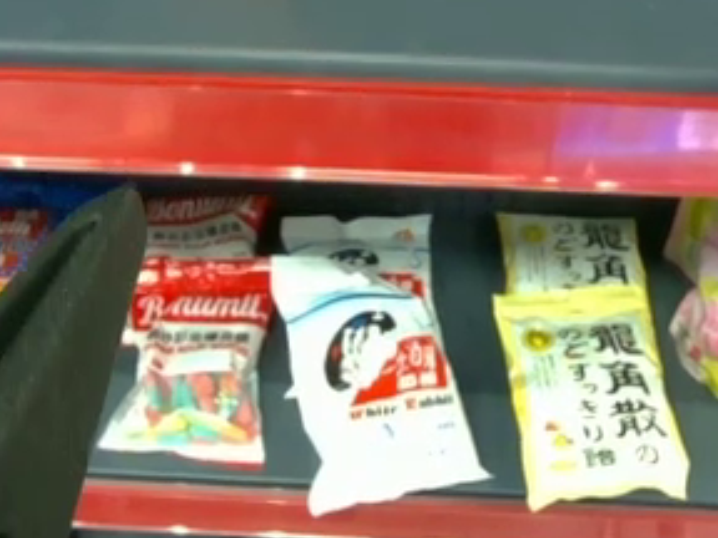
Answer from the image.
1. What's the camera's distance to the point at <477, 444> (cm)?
around 59.1 centimeters
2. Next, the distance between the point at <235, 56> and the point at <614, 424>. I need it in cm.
around 40.5 centimeters
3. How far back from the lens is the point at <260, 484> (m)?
around 0.576 meters
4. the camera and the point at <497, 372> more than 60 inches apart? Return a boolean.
false
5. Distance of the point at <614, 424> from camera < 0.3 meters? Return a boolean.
false
